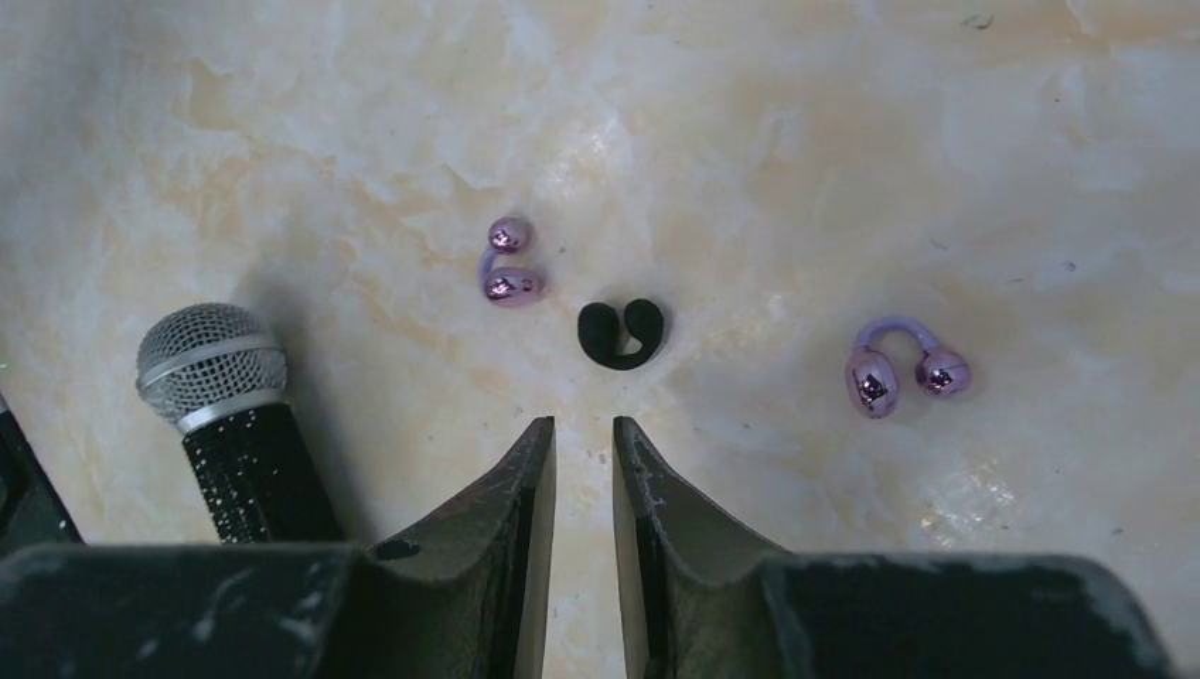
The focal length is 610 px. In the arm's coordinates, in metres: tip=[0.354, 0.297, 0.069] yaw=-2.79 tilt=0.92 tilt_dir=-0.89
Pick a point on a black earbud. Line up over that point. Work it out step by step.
Black earbud: pixel (597, 314)
Going straight down, the gripper lands at: (649, 404)
Gap right in the image ≈ -0.014 m
Gap up in the image ≈ 0.029 m
Image right, in the arm's axes = (cos(yaw), sin(yaw)) = (cos(-2.79), sin(-2.79)) = (-0.939, -0.344)
Image up, in the arm's axes = (-sin(yaw), cos(yaw)) = (0.344, -0.939)
Move = gap right × image right + gap up × image up = -0.014 × (-0.939, -0.344) + 0.029 × (0.344, -0.939) = (0.023, -0.022) m
New position = tip + move = (0.354, 0.297) + (0.023, -0.022) = (0.377, 0.275) m
Length of the move = √(0.023² + (-0.022)²) = 0.032 m
Lined up before moving (within 0.02 m)? 0.032 ≥ 0.02, so no
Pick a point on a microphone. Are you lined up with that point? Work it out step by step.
Microphone: pixel (210, 352)
Going straight down, the gripper lands at: (649, 404)
Gap right in the image ≈ -0.156 m
Gap up in the image ≈ 0.014 m
Image right, in the arm's axes = (cos(yaw), sin(yaw)) = (cos(-2.79), sin(-2.79)) = (-0.939, -0.344)
Image up, in the arm's axes = (-sin(yaw), cos(yaw)) = (0.344, -0.939)
Move = gap right × image right + gap up × image up = -0.156 × (-0.939, -0.344) + 0.014 × (0.344, -0.939) = (0.151, 0.041) m
New position = tip + move = (0.354, 0.297) + (0.151, 0.041) = (0.505, 0.338) m
Length of the move = √(0.151² + 0.041²) = 0.156 m
Lined up (within 0.02 m)? 0.156 ≥ 0.02, so no
